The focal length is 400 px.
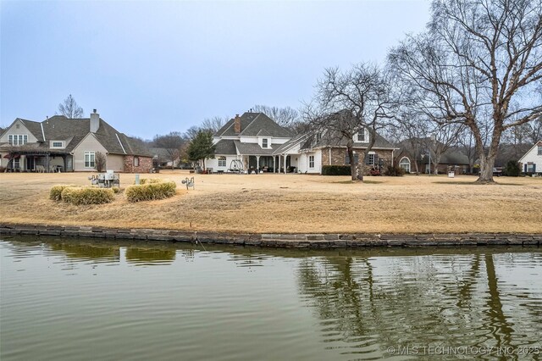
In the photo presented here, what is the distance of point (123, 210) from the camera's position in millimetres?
16797

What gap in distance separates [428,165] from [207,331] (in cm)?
6243

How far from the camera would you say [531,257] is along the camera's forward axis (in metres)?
11.3

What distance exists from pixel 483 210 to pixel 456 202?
1.18 m

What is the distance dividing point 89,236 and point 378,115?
20994 mm

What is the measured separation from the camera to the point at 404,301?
709 centimetres

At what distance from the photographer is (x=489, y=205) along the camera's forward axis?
55.2ft

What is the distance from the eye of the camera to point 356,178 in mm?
30406

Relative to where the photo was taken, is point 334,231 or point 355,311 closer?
point 355,311

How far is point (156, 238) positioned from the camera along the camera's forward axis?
13.8 m

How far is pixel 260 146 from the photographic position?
52594 millimetres

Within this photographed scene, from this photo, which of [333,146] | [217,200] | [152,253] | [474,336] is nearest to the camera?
[474,336]

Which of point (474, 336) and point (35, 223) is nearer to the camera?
point (474, 336)

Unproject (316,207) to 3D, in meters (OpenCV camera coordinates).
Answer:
(1.86, 1.09, 16.41)

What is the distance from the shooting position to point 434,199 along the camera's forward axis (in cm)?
1756

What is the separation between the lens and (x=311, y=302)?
23.3ft

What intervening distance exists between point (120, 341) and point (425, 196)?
1580 centimetres

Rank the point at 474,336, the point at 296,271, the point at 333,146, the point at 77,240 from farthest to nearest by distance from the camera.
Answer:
the point at 333,146 → the point at 77,240 → the point at 296,271 → the point at 474,336

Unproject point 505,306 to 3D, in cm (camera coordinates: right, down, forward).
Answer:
(397, 213, 679)

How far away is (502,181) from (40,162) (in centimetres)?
4483

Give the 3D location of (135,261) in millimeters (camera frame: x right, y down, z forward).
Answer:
(-3590, 2149, 10648)

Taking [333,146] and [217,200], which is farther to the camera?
[333,146]

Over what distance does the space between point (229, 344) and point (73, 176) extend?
31.7 m
